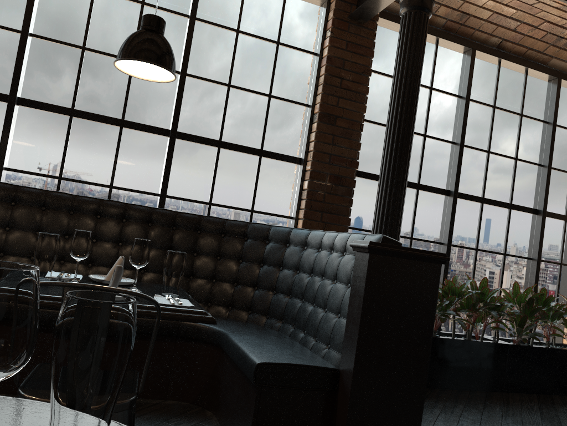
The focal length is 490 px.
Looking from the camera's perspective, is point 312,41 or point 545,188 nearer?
point 312,41

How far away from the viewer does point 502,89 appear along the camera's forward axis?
5.45m

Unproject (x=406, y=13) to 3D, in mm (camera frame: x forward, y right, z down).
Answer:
(3558, 889, -1442)

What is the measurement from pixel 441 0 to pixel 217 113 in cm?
246

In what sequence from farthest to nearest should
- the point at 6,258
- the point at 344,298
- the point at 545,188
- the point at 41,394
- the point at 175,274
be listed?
the point at 545,188
the point at 6,258
the point at 344,298
the point at 175,274
the point at 41,394

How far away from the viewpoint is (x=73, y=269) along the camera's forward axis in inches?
132

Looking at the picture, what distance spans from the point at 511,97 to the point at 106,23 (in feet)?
14.0

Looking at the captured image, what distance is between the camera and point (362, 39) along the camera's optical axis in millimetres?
4634

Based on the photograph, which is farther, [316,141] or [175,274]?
[316,141]

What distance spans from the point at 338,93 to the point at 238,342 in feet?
8.80

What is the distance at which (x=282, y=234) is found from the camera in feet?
11.7

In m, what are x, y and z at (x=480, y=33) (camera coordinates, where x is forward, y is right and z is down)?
(5.16, 2.07, -1.88)

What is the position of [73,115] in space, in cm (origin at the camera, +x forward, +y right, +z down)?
(395, -169, -79)

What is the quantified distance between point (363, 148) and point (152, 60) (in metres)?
2.99

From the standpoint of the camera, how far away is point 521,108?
5.52 metres

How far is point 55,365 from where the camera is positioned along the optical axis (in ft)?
2.06

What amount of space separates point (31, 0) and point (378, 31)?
3120 millimetres

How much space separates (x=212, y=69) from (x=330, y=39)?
1122 mm

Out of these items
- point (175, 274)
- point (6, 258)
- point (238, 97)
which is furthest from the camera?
point (238, 97)

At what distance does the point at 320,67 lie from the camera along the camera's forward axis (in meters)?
4.62

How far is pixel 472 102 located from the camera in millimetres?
5305

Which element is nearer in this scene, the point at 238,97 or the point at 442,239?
the point at 238,97

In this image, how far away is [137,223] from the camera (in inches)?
141
